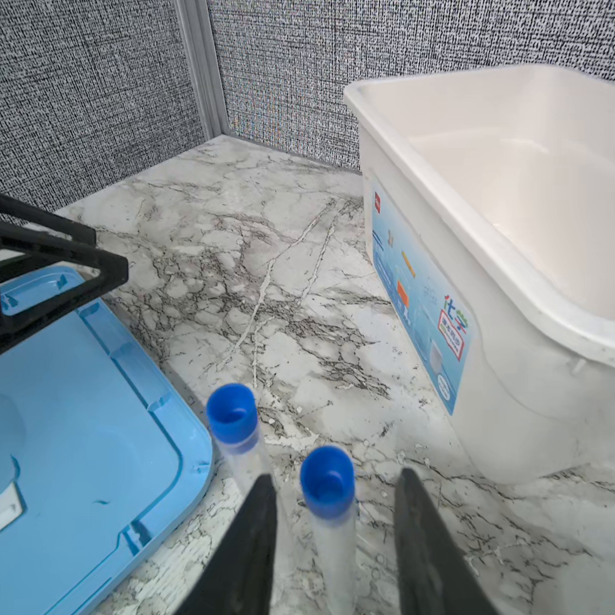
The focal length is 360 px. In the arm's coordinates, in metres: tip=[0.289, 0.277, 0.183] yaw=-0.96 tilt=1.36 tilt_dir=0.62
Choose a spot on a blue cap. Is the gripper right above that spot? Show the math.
Blue cap: at (327, 470)
Where the gripper would land: (325, 507)
Error right in the picture ~ 0.000 m
Error up in the picture ~ 0.009 m
Picture right, in the arm's axes = (cos(yaw), sin(yaw)) = (cos(-0.96), sin(-0.96)) = (0.574, -0.819)
Picture up, in the arm's axes = (-sin(yaw), cos(yaw)) = (0.819, 0.574)
Move = error right * picture right + error up * picture up = 0.000 * (0.574, -0.819) + 0.009 * (0.819, 0.574) = (0.007, 0.005) m
Target = tip + move = (0.289, 0.277) + (0.007, 0.005) = (0.296, 0.282) m
Distance to move = sqrt(0.007**2 + 0.005**2) = 0.009 m
Lined up (within 0.02 m)? 0.009 < 0.02, so yes
